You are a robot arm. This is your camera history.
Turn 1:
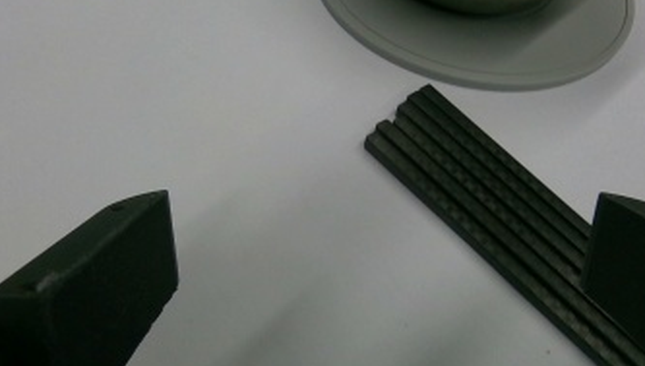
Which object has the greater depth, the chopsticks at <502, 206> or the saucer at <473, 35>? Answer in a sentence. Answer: Of the chopsticks at <502, 206> and the saucer at <473, 35>, the camera is farther from the saucer.
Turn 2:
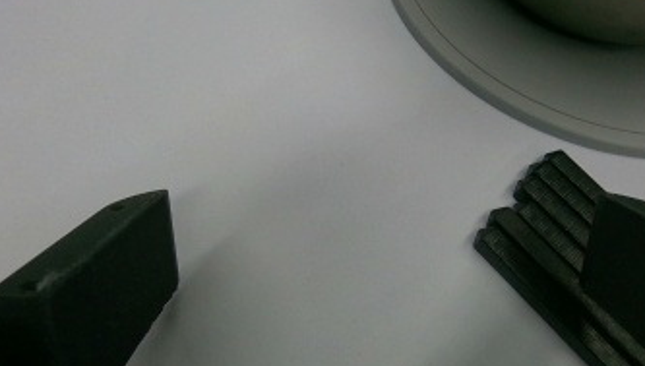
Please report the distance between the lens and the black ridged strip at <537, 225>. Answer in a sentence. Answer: From where the picture was taken, the black ridged strip at <537, 225> is about 10.5 cm away.
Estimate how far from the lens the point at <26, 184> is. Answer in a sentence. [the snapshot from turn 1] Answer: The distance between the lens and the point at <26, 184> is 14.7 cm.
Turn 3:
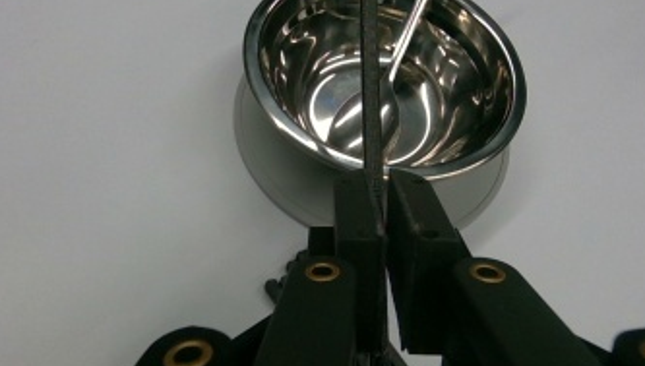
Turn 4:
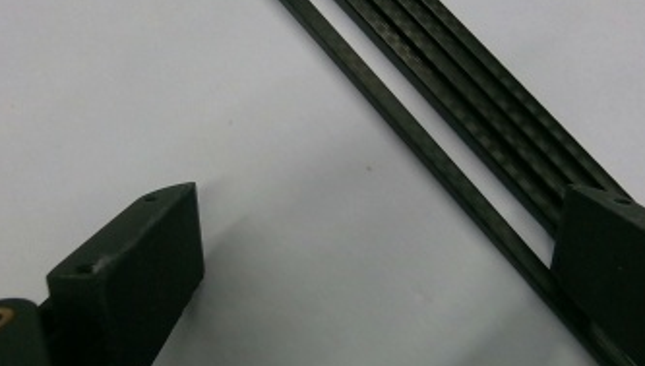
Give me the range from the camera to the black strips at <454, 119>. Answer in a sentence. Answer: In camera coordinates, the black strips at <454, 119> has a depth of 11.2 cm.
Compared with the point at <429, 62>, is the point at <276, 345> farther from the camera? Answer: No.
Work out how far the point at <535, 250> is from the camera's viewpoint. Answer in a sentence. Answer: Looking through the camera, the point at <535, 250> is about 10.1 cm away.
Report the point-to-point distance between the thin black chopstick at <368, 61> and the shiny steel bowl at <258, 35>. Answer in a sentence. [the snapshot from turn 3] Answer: As the crow flies, the thin black chopstick at <368, 61> to the shiny steel bowl at <258, 35> is 10.0 cm.
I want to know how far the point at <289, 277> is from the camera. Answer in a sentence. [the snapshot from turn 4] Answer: The point at <289, 277> is at a depth of 10.2 cm.
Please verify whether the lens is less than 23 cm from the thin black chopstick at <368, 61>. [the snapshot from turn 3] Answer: Yes.
